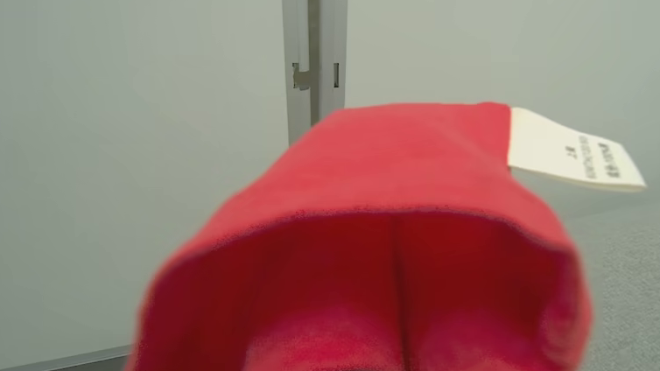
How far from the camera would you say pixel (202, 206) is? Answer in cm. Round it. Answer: The scene depth at pixel (202, 206) is 67 cm.
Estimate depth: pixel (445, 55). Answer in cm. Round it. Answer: Pixel (445, 55) sits 64 cm from the camera.
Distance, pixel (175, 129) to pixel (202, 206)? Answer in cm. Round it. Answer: The direct distance between pixel (175, 129) and pixel (202, 206) works out to 12 cm.
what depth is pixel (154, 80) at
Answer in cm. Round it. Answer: The estimated depth of pixel (154, 80) from the camera is 58 cm.
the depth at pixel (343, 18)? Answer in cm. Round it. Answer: The camera sees pixel (343, 18) at a depth of 59 cm.
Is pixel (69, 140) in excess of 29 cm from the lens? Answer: Yes
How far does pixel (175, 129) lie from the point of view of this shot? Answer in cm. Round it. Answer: From where the picture was taken, pixel (175, 129) is about 61 cm away.
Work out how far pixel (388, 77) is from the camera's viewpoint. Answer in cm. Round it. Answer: Pixel (388, 77) is at a depth of 64 cm.
